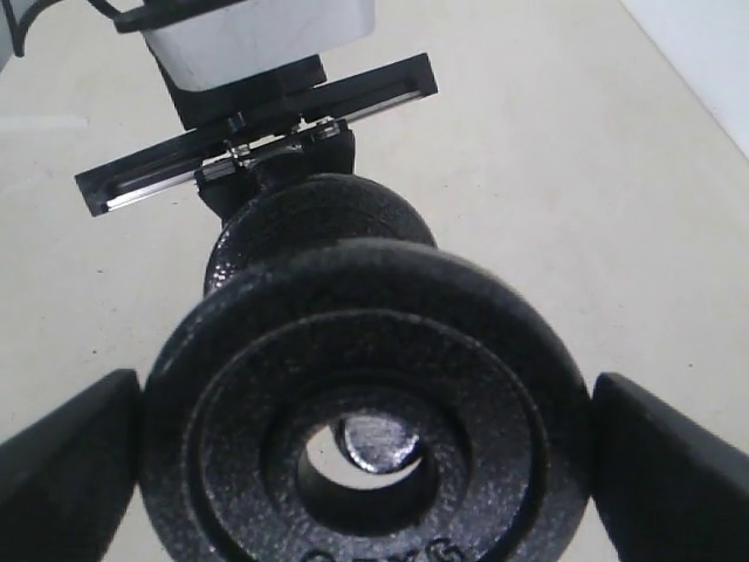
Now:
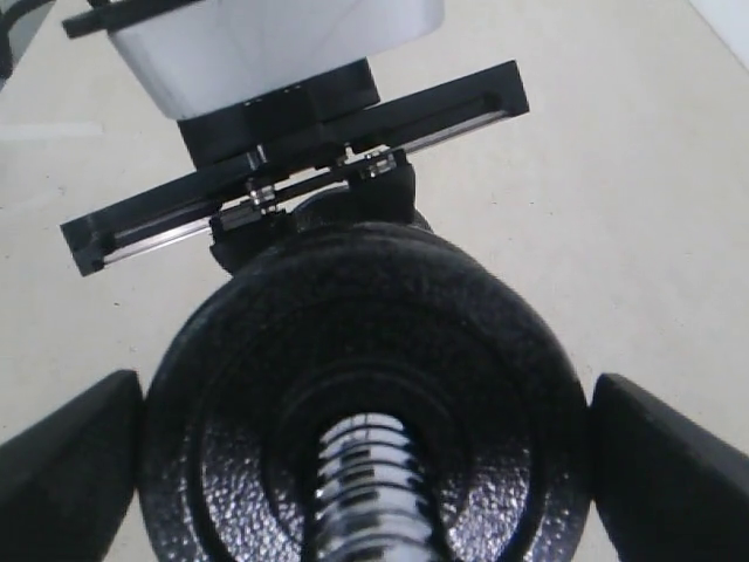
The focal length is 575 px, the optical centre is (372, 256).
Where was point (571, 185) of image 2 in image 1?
[512, 173]
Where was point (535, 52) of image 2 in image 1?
[486, 58]
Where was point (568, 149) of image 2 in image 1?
[510, 143]
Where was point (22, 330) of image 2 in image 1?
[14, 294]
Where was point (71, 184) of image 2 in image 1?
[58, 169]
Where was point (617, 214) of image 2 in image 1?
[550, 198]
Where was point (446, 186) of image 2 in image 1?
[401, 174]
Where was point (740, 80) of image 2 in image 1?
[667, 84]
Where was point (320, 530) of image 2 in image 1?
on the gripper
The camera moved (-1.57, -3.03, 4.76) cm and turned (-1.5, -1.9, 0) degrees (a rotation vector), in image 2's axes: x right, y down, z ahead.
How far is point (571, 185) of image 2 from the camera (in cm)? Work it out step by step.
In image 1: (512, 173)
Lens distortion: small
Corrected for the turn = (512, 173) rotated by (1.5, 1.9, 0) degrees = (533, 157)
Disparity in x = 533 - 571 = -38 px
Pixels from centre = 533 - 372 = 161 px
Depth = (focal length × move right - pixels from centre × move ahead) / disparity = (575 × (-1.57) - 161 × 4.76) / (-38) = (-902.75 - 766.36) / (-38) = -1669.11 / (-38) = 43.9 cm
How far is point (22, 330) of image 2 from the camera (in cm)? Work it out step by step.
In image 1: (14, 294)
Lens distortion: small
Corrected for the turn = (14, 294) rotated by (1.5, 1.9, 0) degrees = (40, 278)
Disparity in y = 278 - 330 = -52 px
Pixels from centre = 278 - 256 = 22 px
Depth = (focal length × move down - pixels from centre × move ahead) / disparity = (575 × (-3.03) - 22 × 4.76) / (-52) = (-1742.25 - 104.72) / (-52) = -1846.97 / (-52) = 35.5 cm
